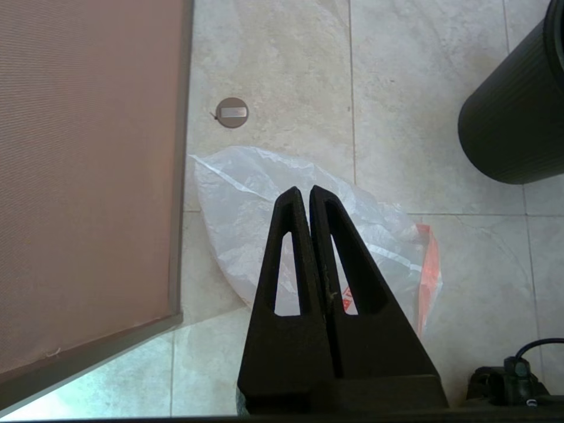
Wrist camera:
### Quick one: depth of the surface at (123, 203)? Don't use digits.
Sixteen inches

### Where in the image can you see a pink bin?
Not in the image

### farther from camera: the surface at (479, 291) or the surface at (292, 302)?
The surface at (479, 291)

